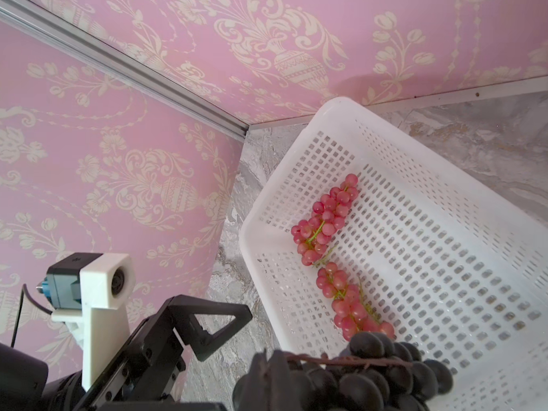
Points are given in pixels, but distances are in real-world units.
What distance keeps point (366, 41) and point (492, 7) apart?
0.119m

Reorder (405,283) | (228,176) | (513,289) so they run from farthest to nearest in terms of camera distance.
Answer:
1. (228,176)
2. (405,283)
3. (513,289)

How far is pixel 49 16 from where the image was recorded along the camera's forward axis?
0.455 meters

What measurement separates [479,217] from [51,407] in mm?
393

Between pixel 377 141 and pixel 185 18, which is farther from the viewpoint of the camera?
pixel 185 18

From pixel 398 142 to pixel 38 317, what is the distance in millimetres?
686

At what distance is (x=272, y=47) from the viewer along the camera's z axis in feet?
1.306

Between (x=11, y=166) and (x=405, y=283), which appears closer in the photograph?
(x=405, y=283)

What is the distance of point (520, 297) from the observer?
0.276 metres

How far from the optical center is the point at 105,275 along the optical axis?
181 millimetres

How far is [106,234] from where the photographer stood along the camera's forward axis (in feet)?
1.863

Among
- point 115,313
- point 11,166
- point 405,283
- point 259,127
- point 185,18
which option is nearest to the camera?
point 115,313

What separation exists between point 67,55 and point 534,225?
700 millimetres

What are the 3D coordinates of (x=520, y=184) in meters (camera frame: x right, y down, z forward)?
(0.261, -0.020, 0.298)

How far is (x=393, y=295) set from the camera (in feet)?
1.188

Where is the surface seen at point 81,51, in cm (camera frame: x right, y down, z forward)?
(-36.0, -26.7, 49.6)

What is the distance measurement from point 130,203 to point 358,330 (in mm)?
521

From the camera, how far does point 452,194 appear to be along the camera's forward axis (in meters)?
0.273

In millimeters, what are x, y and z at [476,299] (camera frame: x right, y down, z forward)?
(218, 95, 297)

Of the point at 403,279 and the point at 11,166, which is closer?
the point at 403,279

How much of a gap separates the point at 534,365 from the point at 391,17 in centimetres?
35.0

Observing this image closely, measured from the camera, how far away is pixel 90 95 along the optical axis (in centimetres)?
52.5

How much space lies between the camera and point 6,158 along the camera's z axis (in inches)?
17.80
